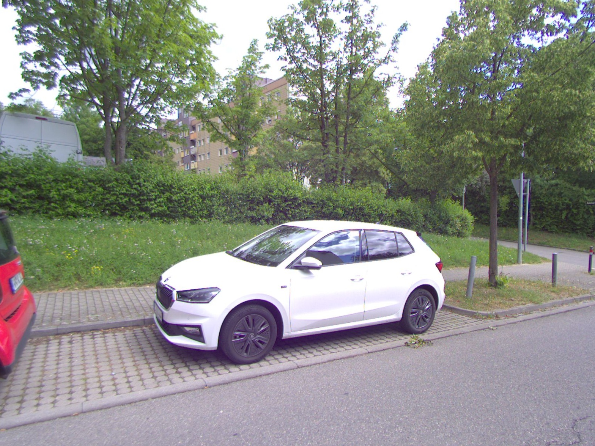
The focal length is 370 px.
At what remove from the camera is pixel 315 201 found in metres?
13.5

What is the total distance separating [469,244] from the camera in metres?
14.1

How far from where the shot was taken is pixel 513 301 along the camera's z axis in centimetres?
691

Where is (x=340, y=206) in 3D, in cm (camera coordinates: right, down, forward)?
(161, -59, 1414)

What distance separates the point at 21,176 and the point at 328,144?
944cm

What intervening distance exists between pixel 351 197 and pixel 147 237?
8.36 metres

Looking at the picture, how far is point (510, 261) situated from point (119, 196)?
1300 centimetres

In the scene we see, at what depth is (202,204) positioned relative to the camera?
35.8 ft

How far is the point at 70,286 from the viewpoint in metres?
6.19

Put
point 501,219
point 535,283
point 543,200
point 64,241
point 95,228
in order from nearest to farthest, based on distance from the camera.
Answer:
point 64,241 < point 95,228 < point 535,283 < point 543,200 < point 501,219

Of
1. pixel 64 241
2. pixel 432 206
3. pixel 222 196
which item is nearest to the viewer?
pixel 64 241

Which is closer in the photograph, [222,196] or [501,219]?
[222,196]

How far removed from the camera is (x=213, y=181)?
11138 millimetres

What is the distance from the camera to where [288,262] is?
4.24 metres

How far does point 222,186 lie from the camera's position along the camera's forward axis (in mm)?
11297

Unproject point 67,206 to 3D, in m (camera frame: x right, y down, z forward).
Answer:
(-5.46, -0.37, 8.80)

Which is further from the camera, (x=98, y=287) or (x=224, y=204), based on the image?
(x=224, y=204)

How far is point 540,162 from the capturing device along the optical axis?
8.12 metres

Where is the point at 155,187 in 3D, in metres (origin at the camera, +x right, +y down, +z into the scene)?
(-3.87, -0.94, 10.12)

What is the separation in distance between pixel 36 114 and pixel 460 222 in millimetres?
17749

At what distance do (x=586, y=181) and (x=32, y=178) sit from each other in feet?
97.4

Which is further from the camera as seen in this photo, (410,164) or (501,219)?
(501,219)

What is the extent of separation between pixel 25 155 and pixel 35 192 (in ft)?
3.22
